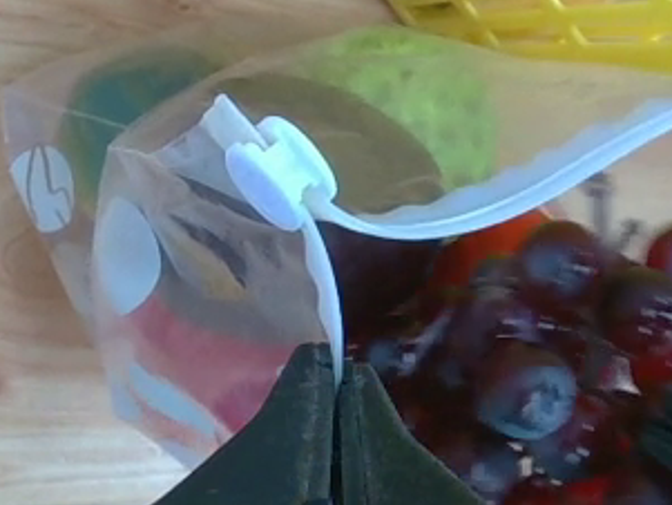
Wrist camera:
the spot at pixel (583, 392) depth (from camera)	19 centimeters
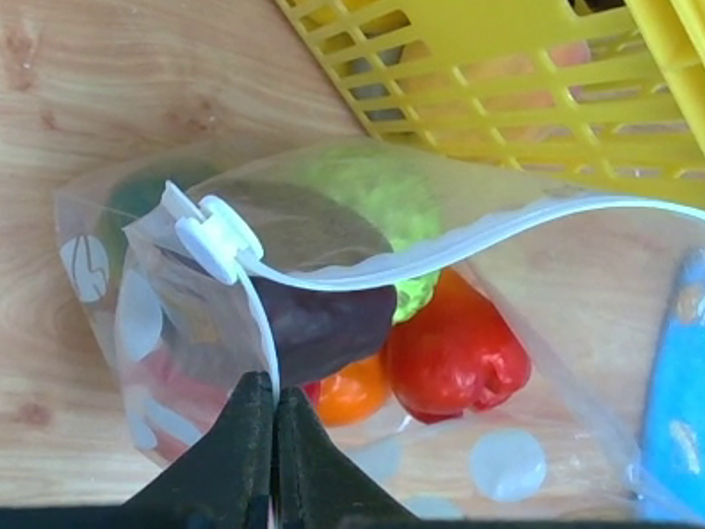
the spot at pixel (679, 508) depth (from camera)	53 centimeters
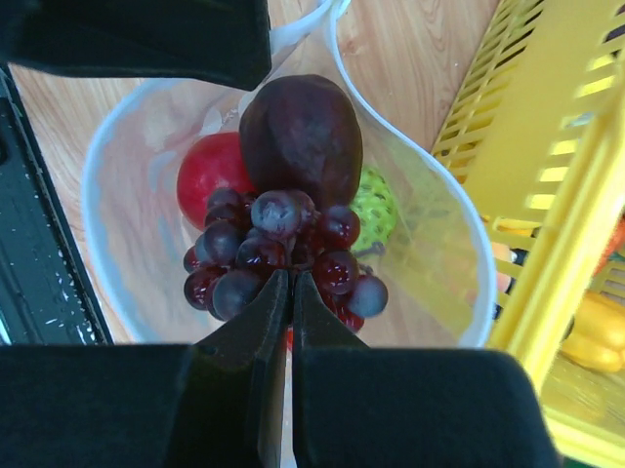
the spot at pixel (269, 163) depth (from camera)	18 centimeters
